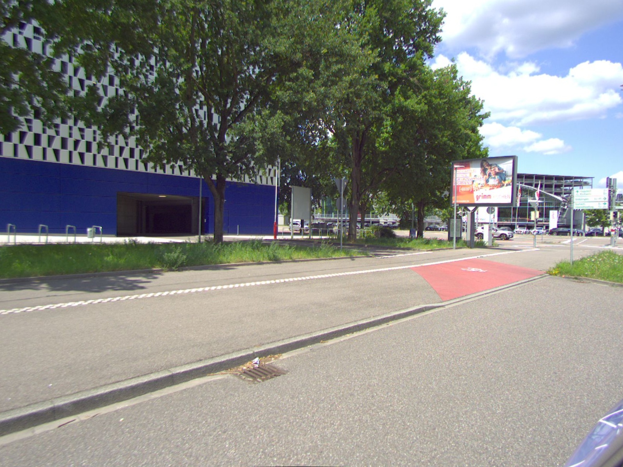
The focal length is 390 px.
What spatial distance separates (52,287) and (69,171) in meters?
20.3

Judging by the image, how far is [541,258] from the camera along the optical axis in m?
18.0

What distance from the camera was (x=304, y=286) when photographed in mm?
8570

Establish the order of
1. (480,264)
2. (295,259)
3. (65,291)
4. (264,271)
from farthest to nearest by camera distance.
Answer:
(480,264) → (295,259) → (264,271) → (65,291)

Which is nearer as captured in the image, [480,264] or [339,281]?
[339,281]

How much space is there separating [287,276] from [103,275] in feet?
14.2

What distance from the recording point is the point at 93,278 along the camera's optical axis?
8467 millimetres

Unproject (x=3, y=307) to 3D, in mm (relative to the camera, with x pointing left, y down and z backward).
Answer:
(4683, 1081, -5755)

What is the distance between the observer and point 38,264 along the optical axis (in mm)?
8432

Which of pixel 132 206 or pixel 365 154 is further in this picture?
pixel 132 206

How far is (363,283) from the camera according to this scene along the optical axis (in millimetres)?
9610

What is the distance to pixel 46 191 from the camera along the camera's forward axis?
23.2 metres

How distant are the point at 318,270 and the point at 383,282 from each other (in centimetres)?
226

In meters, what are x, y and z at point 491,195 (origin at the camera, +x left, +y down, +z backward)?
(-10.62, -2.15, -23.20)

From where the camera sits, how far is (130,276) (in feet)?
29.1

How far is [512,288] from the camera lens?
1024 cm

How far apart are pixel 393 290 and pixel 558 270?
8509 millimetres

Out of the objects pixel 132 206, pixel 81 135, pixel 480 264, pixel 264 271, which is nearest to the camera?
pixel 264 271

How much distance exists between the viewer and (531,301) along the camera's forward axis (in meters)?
8.39

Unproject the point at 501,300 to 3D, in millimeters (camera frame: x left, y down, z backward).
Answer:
(-4078, 1383, -8440)

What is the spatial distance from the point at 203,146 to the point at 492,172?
16665mm

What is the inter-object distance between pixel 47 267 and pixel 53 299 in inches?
95.1
